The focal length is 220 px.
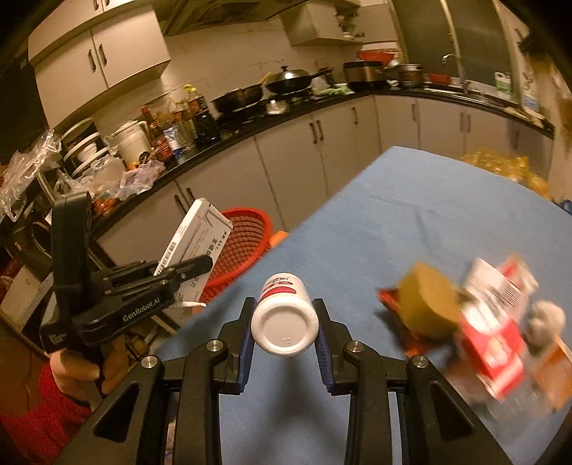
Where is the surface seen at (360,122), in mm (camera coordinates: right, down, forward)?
(554, -853, 1289)

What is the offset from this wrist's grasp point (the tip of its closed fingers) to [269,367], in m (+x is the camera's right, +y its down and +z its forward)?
(-0.013, 0.086, 0.066)

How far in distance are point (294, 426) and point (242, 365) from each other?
0.142m

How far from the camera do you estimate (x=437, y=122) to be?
1038 mm

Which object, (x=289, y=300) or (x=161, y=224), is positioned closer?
(x=289, y=300)

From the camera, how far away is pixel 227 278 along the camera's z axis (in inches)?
11.44

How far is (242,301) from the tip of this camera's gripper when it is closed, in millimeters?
148

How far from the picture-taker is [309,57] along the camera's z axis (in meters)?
1.357

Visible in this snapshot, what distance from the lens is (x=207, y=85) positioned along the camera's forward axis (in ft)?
3.362

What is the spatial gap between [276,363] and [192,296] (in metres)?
0.105

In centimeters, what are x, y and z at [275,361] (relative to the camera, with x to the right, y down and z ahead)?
(-0.6, 11.7, 19.8)

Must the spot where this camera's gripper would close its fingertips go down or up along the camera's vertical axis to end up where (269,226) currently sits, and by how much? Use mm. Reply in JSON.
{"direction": "up", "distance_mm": 67}

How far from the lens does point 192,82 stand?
95.9 cm

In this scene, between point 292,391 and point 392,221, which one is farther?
point 392,221

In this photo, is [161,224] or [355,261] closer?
[355,261]

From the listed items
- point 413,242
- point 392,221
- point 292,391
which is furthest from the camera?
point 392,221

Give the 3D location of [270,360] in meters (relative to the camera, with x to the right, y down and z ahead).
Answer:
(-0.011, 0.117, 0.200)

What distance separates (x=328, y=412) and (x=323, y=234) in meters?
0.235

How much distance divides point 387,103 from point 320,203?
96.8cm

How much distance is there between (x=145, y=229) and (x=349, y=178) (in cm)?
129.0

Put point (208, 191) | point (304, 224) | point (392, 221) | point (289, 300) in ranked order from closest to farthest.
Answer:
1. point (289, 300)
2. point (392, 221)
3. point (304, 224)
4. point (208, 191)

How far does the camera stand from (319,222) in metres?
0.338

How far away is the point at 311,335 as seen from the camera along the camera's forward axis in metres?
0.088

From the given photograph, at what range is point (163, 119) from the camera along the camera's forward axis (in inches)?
35.93

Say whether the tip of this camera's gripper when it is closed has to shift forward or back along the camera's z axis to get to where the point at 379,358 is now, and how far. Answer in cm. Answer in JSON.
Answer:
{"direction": "back", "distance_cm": 6.4}

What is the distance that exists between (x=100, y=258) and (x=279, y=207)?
34.78 inches

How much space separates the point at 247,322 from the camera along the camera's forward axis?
0.305ft
